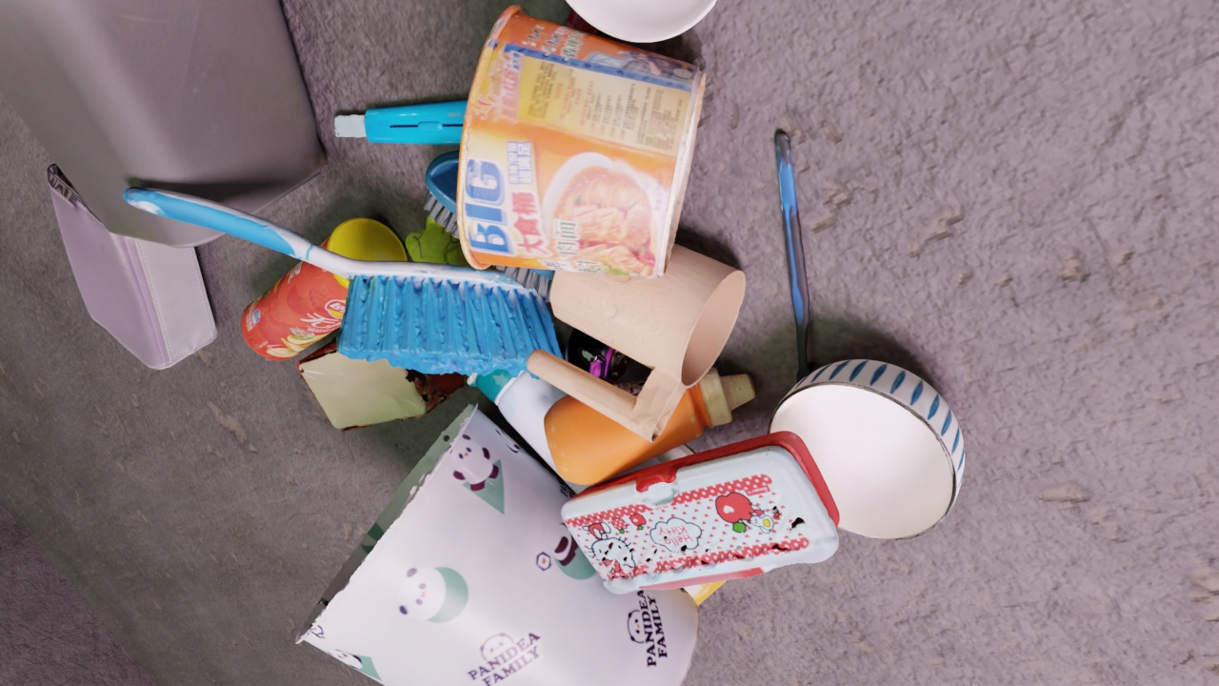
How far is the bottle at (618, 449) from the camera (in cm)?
62.0
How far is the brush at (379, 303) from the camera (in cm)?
63.0
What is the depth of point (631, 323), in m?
0.53
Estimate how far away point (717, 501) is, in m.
0.56
